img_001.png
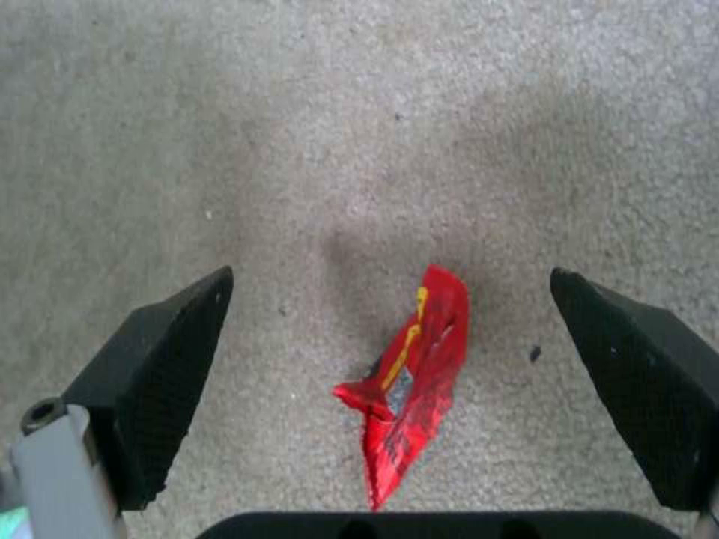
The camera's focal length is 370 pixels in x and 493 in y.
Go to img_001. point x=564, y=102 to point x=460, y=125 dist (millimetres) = 48
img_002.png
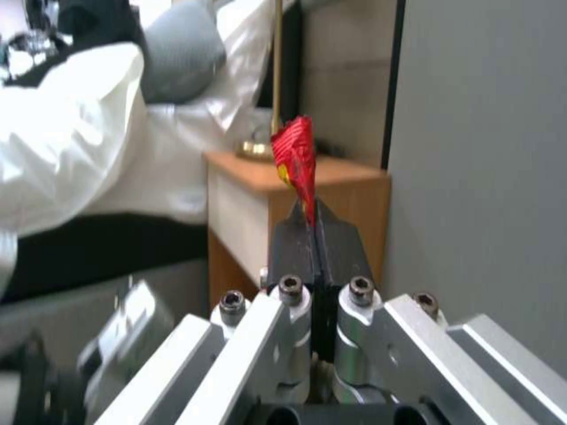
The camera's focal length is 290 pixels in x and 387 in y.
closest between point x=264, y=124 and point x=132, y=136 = point x=132, y=136
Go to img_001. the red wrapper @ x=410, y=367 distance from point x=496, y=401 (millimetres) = 42
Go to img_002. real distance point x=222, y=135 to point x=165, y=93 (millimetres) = 178
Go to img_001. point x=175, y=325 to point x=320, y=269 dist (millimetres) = 95
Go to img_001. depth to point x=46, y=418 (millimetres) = 66
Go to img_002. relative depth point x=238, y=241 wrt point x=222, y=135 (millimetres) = -186
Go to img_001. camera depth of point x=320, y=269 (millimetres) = 179
